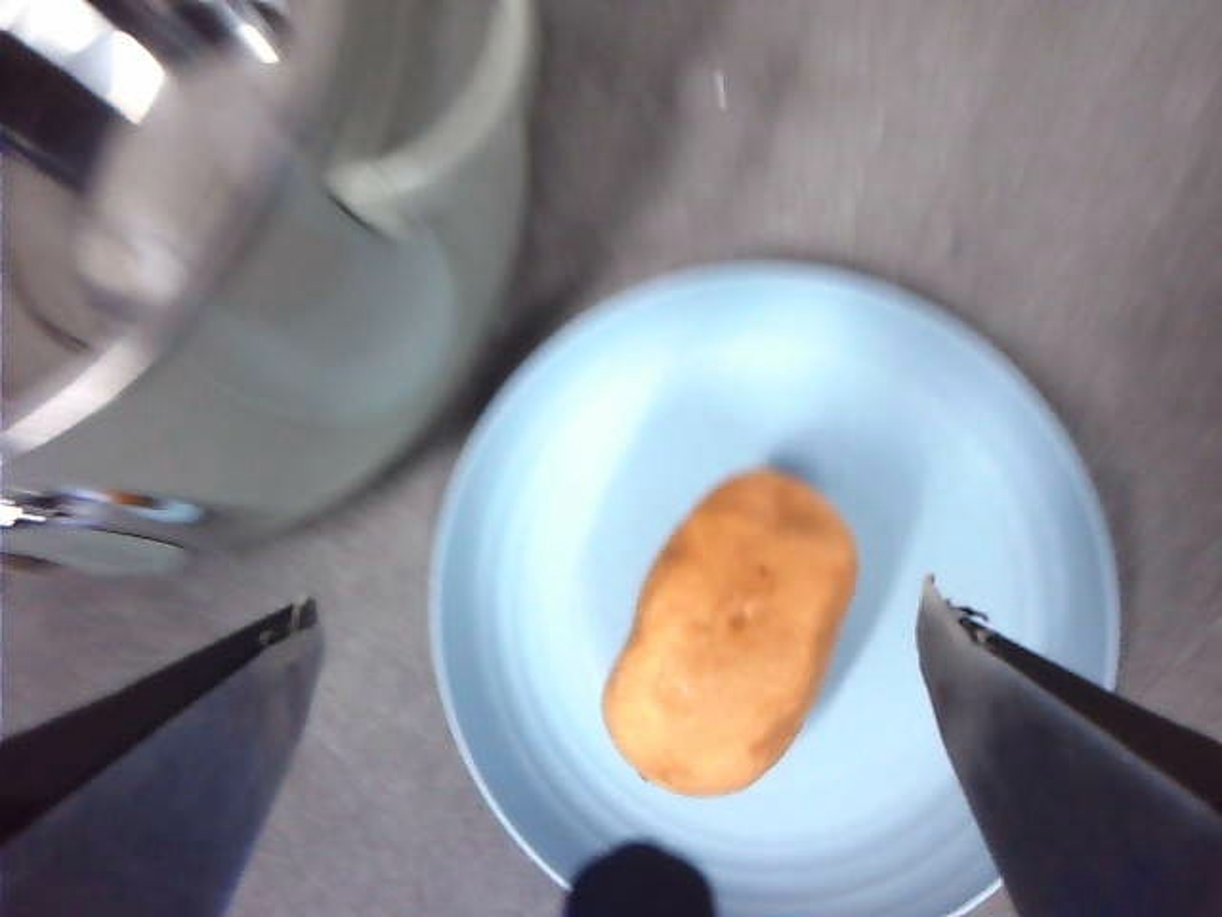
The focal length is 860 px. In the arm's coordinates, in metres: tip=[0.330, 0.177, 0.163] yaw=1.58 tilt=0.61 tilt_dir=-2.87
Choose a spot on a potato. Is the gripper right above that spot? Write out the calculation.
Potato: pixel (736, 633)
Going straight down, the gripper lands at: (690, 632)
Offset right in the image ≈ 0.013 m
Offset up in the image ≈ 0.000 m
Image right, in the arm's axes = (cos(yaw), sin(yaw)) = (cos(1.58), sin(1.58)) = (-0.009, 1.000)
Image up, in the arm's axes = (-sin(yaw), cos(yaw)) = (-1.000, -0.009)
Move = offset right * image right + offset up * image up = 0.013 * (-0.009, 1.000) + 0.000 * (-1.000, -0.009) = (0.000, 0.013) m
Target = tip + move = (0.330, 0.177) + (0.000, 0.013) = (0.330, 0.190) m
Distance to move = sqrt(0.000^2 + 0.013^2) = 0.013 m
Lined up (within 0.02 m)? 0.013 < 0.02, so yes
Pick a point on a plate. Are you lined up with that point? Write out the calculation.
Plate: pixel (575, 480)
Going straight down, the gripper lands at: (690, 632)
Offset right in the image ≈ -0.043 m
Offset up in the image ≈ 0.050 m
Image right, in the arm's axes = (cos(yaw), sin(yaw)) = (cos(1.58), sin(1.58)) = (-0.009, 1.000)
Image up, in the arm's axes = (-sin(yaw), cos(yaw)) = (-1.000, -0.009)
Move = offset right * image right + offset up * image up = -0.043 * (-0.009, 1.000) + 0.050 * (-1.000, -0.009) = (-0.050, -0.043) m
Target = tip + move = (0.330, 0.177) + (-0.050, -0.043) = (0.280, 0.134) m
Distance to move = sqrt((-0.050)^2 + (-0.043)^2) = 0.066 m
Lined up (within 0.02 m)? 0.066 >= 0.02, so no
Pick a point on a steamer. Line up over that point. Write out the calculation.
Steamer: pixel (384, 287)
Going straight down, the gripper lands at: (690, 632)
Offset right in the image ≈ -0.075 m
Offset up in the image ≈ 0.088 m
Image right, in the arm's axes = (cos(yaw), sin(yaw)) = (cos(1.58), sin(1.58)) = (-0.009, 1.000)
Image up, in the arm's axes = (-sin(yaw), cos(yaw)) = (-1.000, -0.009)
Move = offset right * image right + offset up * image up = -0.075 * (-0.009, 1.000) + 0.088 * (-1.000, -0.009) = (-0.087, -0.076) m
Target = tip + move = (0.330, 0.177) + (-0.087, -0.076) = (0.243, 0.101) m
Distance to move = sqrt((-0.087)^2 + (-0.076)^2) = 0.116 m
Already lined up (within 0.02 m)? 0.116 >= 0.02, so no
